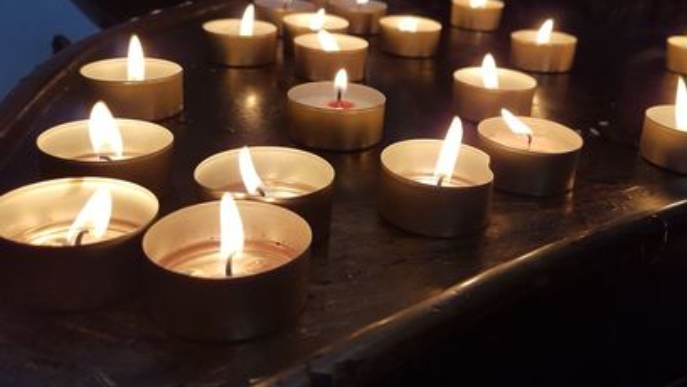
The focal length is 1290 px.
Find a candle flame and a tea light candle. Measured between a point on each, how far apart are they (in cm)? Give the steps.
Candle flame: pixel (229, 227), depth ≈ 30.4 cm
Tea light candle: pixel (226, 270), depth ≈ 29.3 cm
Offset in the image plane ≈ 0.9 cm
Depth offset = 30.4 - 29.3 = 1.1 cm
Total distance = √(offset in the image plane² + depth offset²) = √(0.9² + 1.1²) = 1.4 cm
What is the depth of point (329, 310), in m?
0.309
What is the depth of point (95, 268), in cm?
29.5
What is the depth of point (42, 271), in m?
0.291
